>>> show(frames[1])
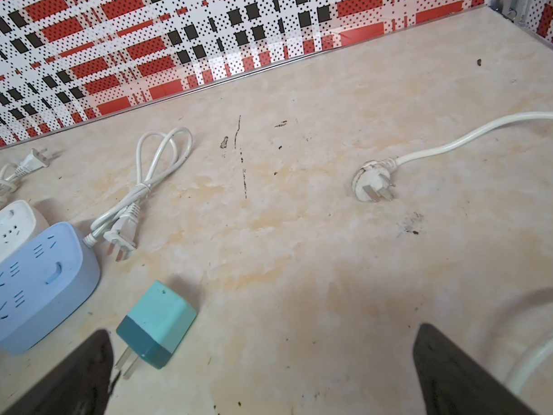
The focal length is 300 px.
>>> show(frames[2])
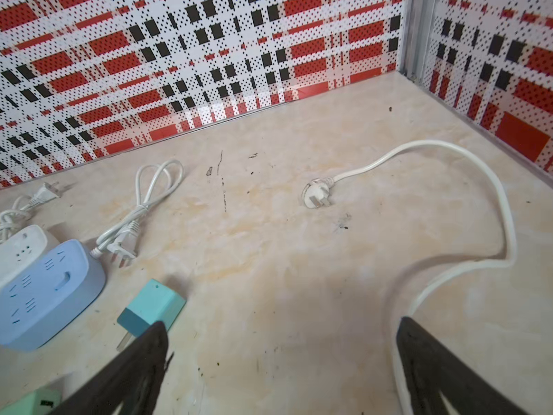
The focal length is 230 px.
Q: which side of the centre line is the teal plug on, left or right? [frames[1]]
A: left
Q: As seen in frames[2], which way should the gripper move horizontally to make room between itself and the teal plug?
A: right
